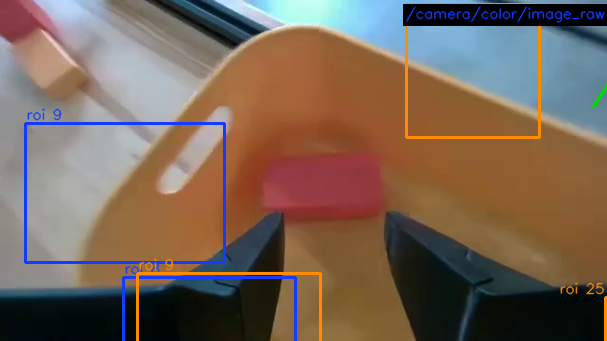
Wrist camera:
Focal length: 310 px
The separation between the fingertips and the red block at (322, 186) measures 2 in.
